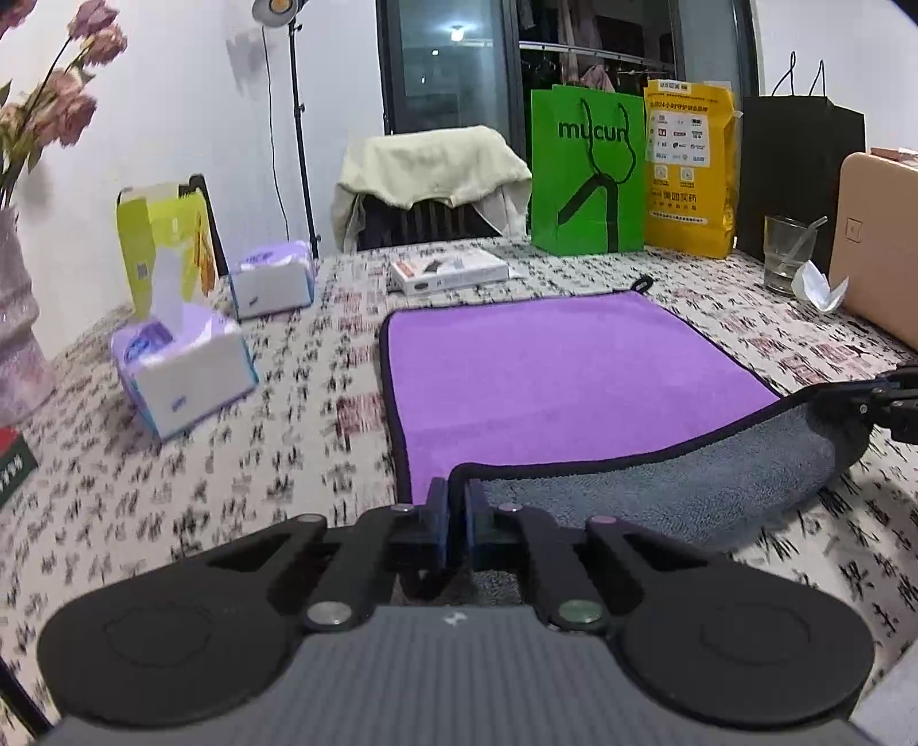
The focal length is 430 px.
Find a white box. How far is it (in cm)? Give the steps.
Position in the image: (422, 275)
Opposite edges: (394, 280), (506, 262)
Apparent span = √((506 - 394)² + (280 - 262)²) = 113 px
Actual span ≈ 14.1 cm
Distance from the camera = focal length × actual span / apparent span = 430 × 14.1 / 113 = 53.7 cm
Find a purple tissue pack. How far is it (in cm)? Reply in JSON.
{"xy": [183, 376], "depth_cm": 26.8}
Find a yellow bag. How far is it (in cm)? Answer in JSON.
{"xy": [689, 167], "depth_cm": 57.4}
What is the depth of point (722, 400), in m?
0.267
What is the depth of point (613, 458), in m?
0.226
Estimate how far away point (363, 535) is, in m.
0.085
